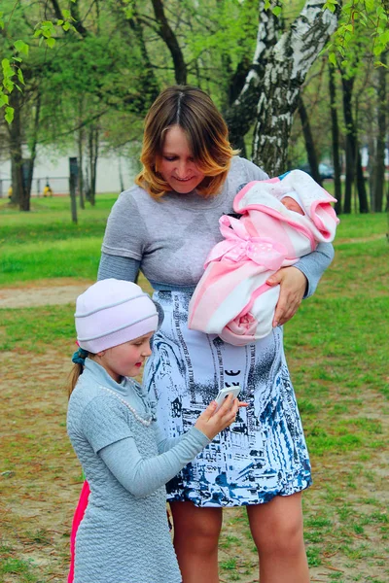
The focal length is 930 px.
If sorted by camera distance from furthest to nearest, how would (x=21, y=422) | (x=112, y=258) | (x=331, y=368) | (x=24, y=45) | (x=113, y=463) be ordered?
(x=331, y=368) → (x=21, y=422) → (x=24, y=45) → (x=112, y=258) → (x=113, y=463)

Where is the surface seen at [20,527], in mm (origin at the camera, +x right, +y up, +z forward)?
(-877, -1191, 4711)

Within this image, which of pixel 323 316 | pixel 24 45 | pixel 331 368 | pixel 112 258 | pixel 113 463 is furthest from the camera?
pixel 323 316

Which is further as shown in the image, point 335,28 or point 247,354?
point 335,28

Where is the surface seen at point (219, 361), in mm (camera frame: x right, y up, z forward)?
(74, -211, 2791)

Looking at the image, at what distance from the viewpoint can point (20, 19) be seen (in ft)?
55.1

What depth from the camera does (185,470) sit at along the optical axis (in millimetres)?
2840

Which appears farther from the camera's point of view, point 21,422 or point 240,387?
point 21,422

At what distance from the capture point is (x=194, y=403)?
2.82 m

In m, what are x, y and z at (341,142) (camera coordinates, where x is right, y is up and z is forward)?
(5.35, 5.42, 33.88)

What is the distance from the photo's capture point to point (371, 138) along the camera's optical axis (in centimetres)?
3156

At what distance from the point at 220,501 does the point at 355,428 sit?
3.65 metres

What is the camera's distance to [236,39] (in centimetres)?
1652

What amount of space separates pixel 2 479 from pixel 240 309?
3278mm

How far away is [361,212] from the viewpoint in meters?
29.5

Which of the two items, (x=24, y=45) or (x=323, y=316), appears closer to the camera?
(x=24, y=45)

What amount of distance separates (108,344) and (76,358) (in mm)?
147

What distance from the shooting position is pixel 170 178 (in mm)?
2768

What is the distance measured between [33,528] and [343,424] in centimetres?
252

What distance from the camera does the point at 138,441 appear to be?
2.54 metres

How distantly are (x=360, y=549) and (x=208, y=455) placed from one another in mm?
1826

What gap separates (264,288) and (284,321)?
14 cm

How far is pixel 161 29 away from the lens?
56.3 feet
